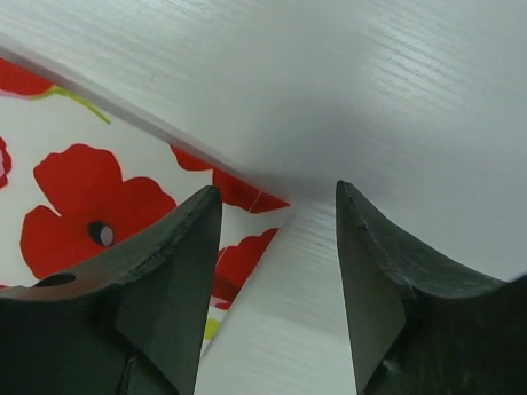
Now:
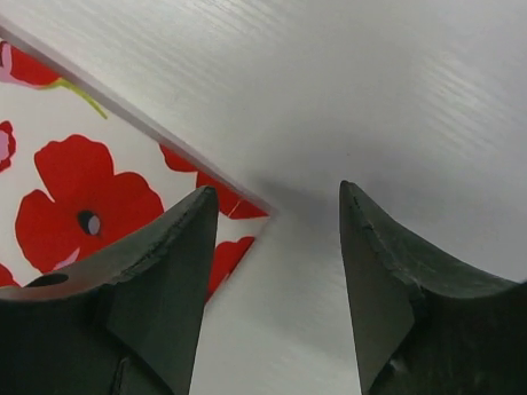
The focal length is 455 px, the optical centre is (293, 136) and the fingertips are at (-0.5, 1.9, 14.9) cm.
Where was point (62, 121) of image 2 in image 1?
[60, 131]
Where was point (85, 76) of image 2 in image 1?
[81, 80]
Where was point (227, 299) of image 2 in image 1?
[253, 293]
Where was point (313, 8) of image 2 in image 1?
out of view
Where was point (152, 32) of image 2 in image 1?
[122, 17]
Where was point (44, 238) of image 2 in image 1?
[53, 255]
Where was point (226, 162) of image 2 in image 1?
[236, 152]
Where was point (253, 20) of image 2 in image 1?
out of view
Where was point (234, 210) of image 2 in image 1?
[254, 203]
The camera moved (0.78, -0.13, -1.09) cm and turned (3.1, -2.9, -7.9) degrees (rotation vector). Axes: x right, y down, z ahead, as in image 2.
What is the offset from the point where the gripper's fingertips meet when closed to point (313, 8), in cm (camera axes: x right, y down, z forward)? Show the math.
Match in image 1: out of view, so can't triangulate
Depth ≈ 15.6 cm
Right of the camera = (x - centre x) * depth / focal length = (313 - 293) * 15.6 / 455 = 0.7 cm
Down from the camera = (y - centre y) * depth / focal length = (8 - 136) * 15.6 / 455 = -4.4 cm
From the fingertips = (right, down, depth) - fingertips = (0.7, -4.4, 15.6) - (-0.5, 1.9, 14.9) = (1.2, -6.3, 0.7) cm
Between the fingers? no
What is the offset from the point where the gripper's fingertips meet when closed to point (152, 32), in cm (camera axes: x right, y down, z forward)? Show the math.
Match in image 1: (122, 17)
Lens distortion: small
Without the rotation = (122, 17) rotated by (-3.1, 2.9, 7.9) degrees = (166, 25)
Disparity in x = 166 - 152 = 14 px
Pixels from centre = 166 - 293 = -127 px
Depth = (focal length * move right - pixels from centre * move ahead) / disparity = (455 * 0.78 - (-127) * (-1.09)) / 14 = (354.9 - 138.43) / 14 = 216.47 / 14 = 15.5 cm
Right of the camera = (x - centre x) * depth / focal length = (152 - 293) * 15.5 / 455 = -4.8 cm
Down from the camera = (y - centre y) * depth / focal length = (32 - 136) * 15.5 / 455 = -3.5 cm
From the fingertips = (right, down, depth) - fingertips = (-4.8, -3.5, 15.5) - (-0.5, 1.9, 14.9) = (-4.3, -5.4, 0.6) cm
Between the fingers? no
